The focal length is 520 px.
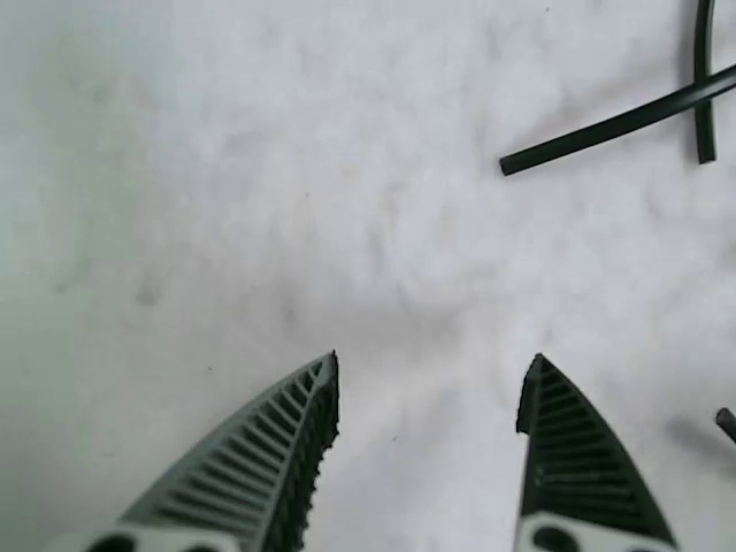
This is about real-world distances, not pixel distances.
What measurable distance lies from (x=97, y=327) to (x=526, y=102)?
122 mm

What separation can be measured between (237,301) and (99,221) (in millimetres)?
41

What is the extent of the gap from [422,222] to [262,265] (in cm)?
4.2

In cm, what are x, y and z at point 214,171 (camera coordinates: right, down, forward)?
(-3.6, -2.5, 13.2)

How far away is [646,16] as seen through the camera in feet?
0.395

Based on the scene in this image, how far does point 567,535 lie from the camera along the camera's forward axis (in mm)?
77

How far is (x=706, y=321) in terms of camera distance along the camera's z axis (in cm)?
12.5

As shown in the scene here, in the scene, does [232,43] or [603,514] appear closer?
[603,514]

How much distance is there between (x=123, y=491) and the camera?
141mm

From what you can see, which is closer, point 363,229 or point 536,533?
point 536,533

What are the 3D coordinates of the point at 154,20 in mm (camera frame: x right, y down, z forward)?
(-50, -62, 131)

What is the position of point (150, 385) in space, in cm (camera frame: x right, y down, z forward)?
(-5.4, 3.0, 13.8)

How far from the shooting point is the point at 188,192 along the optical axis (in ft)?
0.437

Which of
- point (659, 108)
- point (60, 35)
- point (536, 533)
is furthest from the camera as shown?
point (60, 35)

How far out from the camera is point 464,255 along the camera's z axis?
0.422ft

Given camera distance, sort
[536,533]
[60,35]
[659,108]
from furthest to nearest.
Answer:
1. [60,35]
2. [659,108]
3. [536,533]

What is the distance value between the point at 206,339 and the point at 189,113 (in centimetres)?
5.7

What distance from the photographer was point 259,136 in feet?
0.428

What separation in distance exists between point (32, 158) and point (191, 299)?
55mm

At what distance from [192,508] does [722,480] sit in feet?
0.412

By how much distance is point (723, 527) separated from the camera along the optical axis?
0.425ft

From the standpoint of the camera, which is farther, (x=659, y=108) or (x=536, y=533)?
(x=659, y=108)

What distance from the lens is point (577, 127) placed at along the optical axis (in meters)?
0.124
